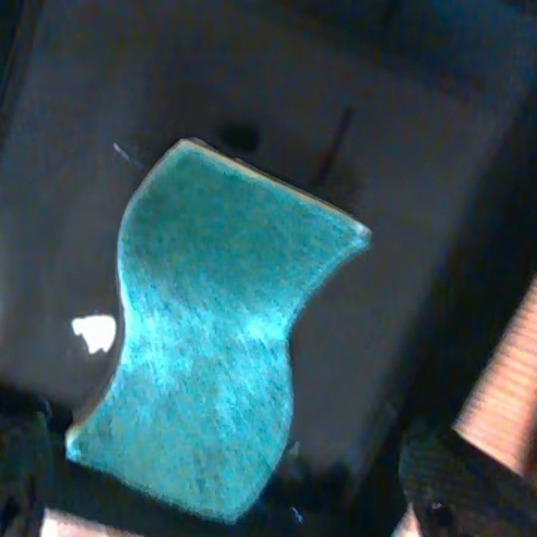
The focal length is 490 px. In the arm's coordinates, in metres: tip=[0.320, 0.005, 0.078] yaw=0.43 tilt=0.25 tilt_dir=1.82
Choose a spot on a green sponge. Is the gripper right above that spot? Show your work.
Green sponge: at (231, 243)
Going straight down, the gripper lands at: (215, 334)
Error right in the picture ≈ 0.004 m
Error up in the picture ≈ 0.029 m
Picture right, in the arm's axes = (cos(yaw), sin(yaw)) = (cos(0.43), sin(0.43)) = (0.909, 0.417)
Picture up, in the arm's axes = (-sin(yaw), cos(yaw)) = (-0.417, 0.909)
Move = error right × picture right + error up × picture up = 0.004 × (0.909, 0.417) + 0.029 × (-0.417, 0.909) = (-0.008, 0.028) m
Goal = tip + move = (0.320, 0.005) + (-0.008, 0.028) = (0.312, 0.033) m
Length of the move = √((-0.008)² + 0.028²) = 0.029 m
Lined up (within 0.02 m)? 0.029 ≥ 0.02, so no
